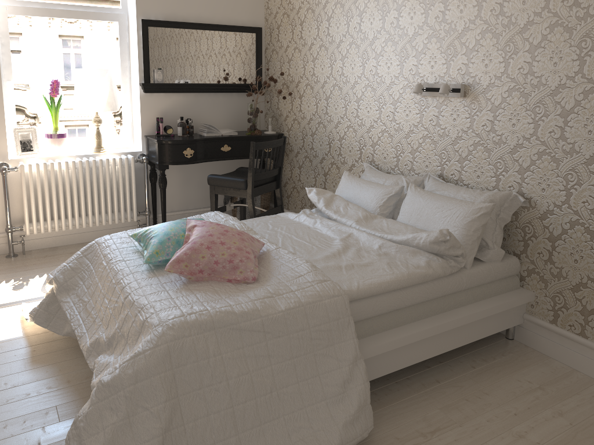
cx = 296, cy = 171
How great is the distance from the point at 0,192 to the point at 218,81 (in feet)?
6.15

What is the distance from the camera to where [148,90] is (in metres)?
4.08

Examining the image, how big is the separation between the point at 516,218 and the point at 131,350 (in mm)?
1870

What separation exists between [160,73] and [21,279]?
1.82 m

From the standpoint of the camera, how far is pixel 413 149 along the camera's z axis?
10.2ft

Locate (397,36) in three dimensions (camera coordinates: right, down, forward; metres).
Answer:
(0.61, -0.82, 3.14)

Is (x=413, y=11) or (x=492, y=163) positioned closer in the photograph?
(x=492, y=163)

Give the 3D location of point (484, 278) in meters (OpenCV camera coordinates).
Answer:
(0.87, 0.50, 2.39)

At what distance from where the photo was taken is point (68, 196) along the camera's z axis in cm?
377

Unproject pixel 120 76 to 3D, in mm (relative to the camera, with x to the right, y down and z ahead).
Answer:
(-1460, -780, 4231)

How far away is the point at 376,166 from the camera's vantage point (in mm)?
3404

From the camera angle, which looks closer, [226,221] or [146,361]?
[146,361]

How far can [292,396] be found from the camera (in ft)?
5.63

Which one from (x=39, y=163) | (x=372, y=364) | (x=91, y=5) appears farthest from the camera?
(x=91, y=5)

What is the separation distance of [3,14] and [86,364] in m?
2.73

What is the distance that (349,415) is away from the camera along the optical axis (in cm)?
173

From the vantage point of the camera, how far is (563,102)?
7.47 ft

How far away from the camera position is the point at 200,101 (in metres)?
4.36

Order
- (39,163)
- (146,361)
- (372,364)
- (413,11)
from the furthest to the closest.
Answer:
(39,163)
(413,11)
(372,364)
(146,361)

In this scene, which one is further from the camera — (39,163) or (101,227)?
(101,227)

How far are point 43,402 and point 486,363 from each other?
6.27 ft

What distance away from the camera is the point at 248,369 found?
168cm

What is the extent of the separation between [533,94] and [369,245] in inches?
41.1
